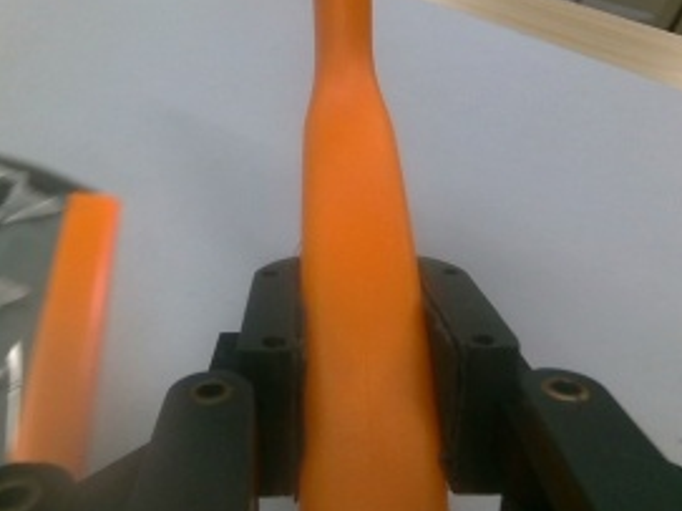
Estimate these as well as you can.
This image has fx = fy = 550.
Prompt: Between the point at x=582, y=13 and the point at x=381, y=54, what's the distance? In meters, please. Format: JSON
Response: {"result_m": 0.169}

Prompt: Between the point at x=96, y=41 and the point at x=572, y=293, what's the distance? In meters, please. Format: JSON
Response: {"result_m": 0.232}

Prompt: Between the point at x=544, y=424 and the point at x=592, y=323, what's the distance? In meters, please. Format: JSON
Response: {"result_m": 0.126}

Prompt: Nearer to camera: the point at x=544, y=424, or the point at x=572, y=293? Format: JSON
Response: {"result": "point at x=544, y=424"}

Prompt: What's the z-distance of the point at x=381, y=54 from the camera? In meters, please. Format: JSON
Response: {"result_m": 0.266}

Prompt: Estimate the camera's range to the point at x=96, y=41. In meters, please. Format: JSON
Response: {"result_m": 0.252}

